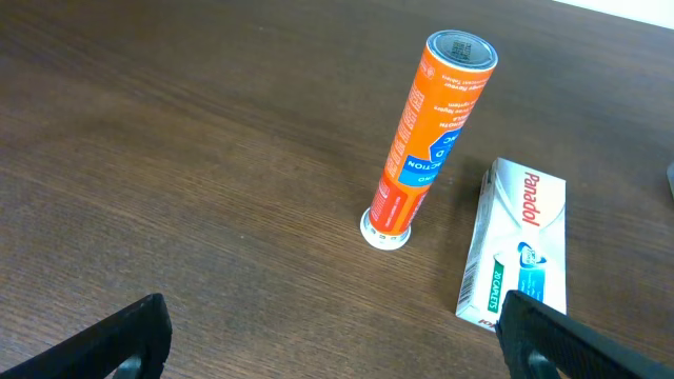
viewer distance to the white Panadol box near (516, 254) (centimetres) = 20.7
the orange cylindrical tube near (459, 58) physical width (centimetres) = 2.6
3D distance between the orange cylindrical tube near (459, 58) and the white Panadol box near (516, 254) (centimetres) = 13.3
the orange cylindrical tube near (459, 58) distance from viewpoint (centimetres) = 13.0
